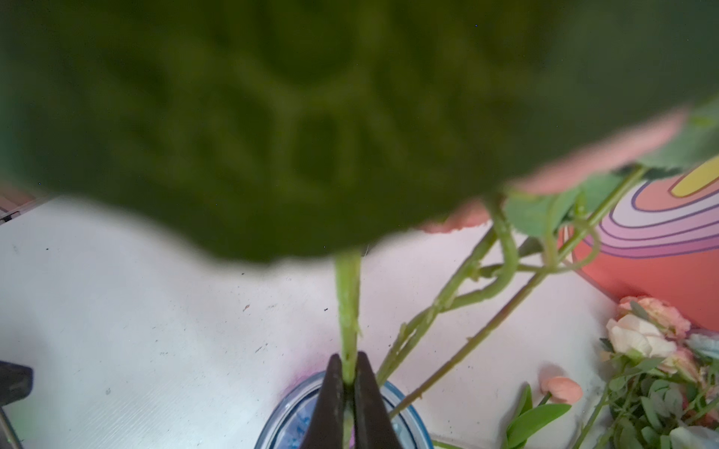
Distance from camera to the point at (x=625, y=368): does it exceed 25 centimeters?

Yes.

Distance from camera to the point at (x=497, y=361): does it exceed 20 centimeters?

Yes.

Distance from camera to the point at (x=260, y=359): does it exceed 20 centimeters?

Yes.

Distance from camera to the point at (x=114, y=250): does it exceed 20 centimeters?

Yes.

Distance from camera to the point at (x=531, y=360): does it exceed 20 centimeters?

Yes.

